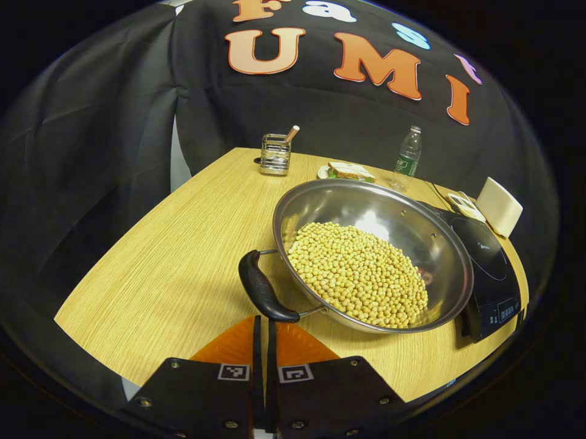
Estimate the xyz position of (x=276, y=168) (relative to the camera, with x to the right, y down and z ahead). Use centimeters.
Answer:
(-3.7, -14.3, 46.7)

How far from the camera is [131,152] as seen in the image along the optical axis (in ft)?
1.460

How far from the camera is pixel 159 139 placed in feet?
1.779

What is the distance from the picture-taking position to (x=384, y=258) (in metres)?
0.258

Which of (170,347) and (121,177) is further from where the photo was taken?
(121,177)

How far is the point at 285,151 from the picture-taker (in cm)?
45.4

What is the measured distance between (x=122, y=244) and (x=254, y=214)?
227 mm

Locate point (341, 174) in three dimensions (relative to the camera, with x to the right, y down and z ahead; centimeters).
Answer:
(12.1, -12.5, 45.7)

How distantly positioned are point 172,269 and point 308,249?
0.177 m

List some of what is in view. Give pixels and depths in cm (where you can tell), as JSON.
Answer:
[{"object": "handle", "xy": [261, 294]}, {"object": "pot", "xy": [370, 262], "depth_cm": 24.7}]

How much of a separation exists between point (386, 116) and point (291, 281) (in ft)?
2.539

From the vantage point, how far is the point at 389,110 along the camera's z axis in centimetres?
59.0

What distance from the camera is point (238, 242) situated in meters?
0.263

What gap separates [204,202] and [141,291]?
0.225 meters

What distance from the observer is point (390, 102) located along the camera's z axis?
56.8 centimetres

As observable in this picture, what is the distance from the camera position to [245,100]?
621mm

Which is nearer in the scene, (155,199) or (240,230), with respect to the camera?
(240,230)

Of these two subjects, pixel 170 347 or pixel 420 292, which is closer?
pixel 170 347
